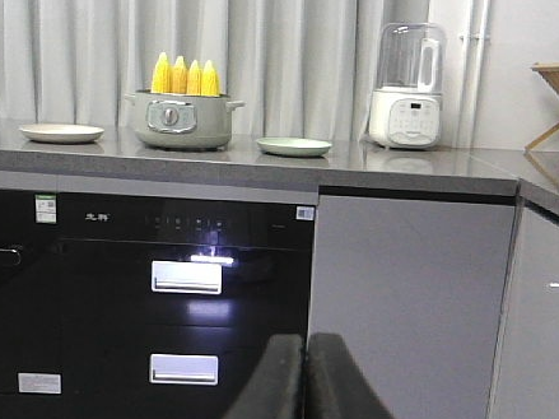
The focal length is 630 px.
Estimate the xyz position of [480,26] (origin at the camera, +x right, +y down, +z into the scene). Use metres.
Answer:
(0.619, -0.564, 1.961)

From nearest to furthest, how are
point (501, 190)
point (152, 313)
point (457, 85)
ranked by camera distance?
point (501, 190) → point (152, 313) → point (457, 85)

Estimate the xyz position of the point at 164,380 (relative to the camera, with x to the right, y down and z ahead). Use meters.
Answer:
(-0.280, 0.420, 1.580)

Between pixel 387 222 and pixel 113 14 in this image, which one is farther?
pixel 113 14

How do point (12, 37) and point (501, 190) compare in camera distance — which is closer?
point (501, 190)

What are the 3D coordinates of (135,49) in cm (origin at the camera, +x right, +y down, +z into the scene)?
(-43.7, -49.0, 199.3)

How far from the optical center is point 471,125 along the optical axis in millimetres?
2026

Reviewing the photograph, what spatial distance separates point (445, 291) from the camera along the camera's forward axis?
150.6 centimetres

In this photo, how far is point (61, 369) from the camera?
1.575m

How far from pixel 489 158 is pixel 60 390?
1.281 meters

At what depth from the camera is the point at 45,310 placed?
153.6 centimetres

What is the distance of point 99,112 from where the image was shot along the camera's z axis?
205.9cm

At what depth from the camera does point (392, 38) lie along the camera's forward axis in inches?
74.65

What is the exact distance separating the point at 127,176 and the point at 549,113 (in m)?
1.354

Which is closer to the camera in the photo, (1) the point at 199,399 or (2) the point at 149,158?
(2) the point at 149,158

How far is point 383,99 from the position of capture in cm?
186.0

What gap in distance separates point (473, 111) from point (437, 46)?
11.73 inches

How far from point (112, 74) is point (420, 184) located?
1103 millimetres

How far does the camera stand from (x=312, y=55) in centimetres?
202.4

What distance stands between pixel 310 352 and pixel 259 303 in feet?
4.705

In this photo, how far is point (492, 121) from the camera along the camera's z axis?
80.30 inches

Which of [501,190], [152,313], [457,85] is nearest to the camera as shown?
[501,190]

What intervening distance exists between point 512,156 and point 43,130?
129.7 cm
